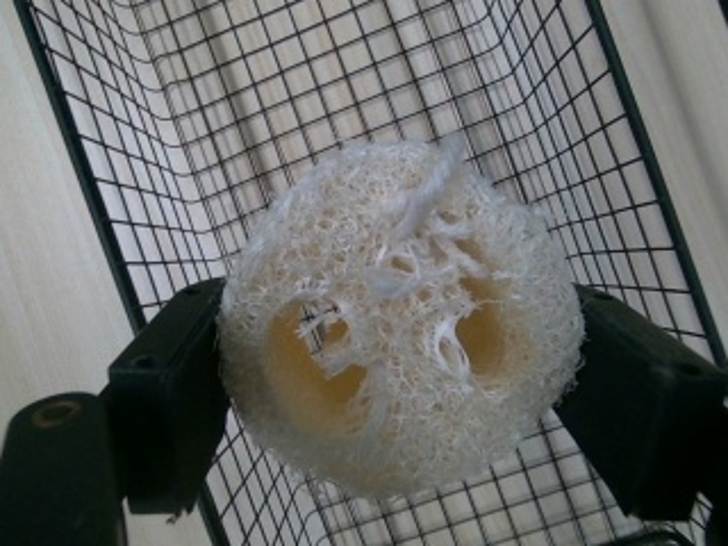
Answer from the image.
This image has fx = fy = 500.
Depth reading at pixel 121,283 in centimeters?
13.5 centimeters
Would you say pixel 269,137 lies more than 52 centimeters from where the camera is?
No
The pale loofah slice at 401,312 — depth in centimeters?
7.3 centimeters
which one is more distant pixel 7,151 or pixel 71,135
Pixel 7,151
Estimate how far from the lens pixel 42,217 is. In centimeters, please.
21.7 centimeters
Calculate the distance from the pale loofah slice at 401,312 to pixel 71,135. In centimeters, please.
11.6 centimeters
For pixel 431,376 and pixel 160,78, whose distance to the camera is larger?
Pixel 160,78
